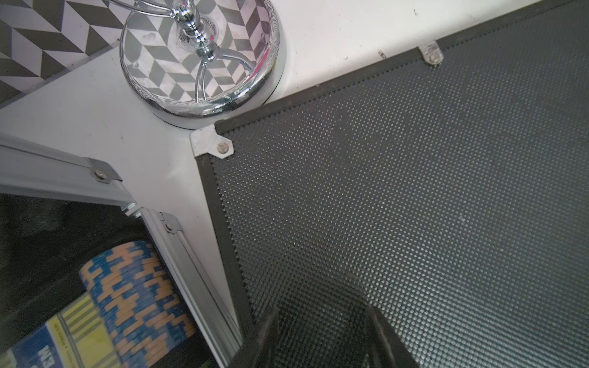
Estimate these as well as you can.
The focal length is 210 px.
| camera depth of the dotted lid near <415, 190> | 11 centimetres |
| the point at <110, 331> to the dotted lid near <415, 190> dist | 17 centimetres |
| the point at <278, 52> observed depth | 18 centimetres |
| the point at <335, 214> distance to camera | 11 centimetres |
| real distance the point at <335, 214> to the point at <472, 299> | 7 centimetres |
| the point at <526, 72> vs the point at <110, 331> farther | The point at <526, 72> |
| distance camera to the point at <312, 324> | 10 centimetres |
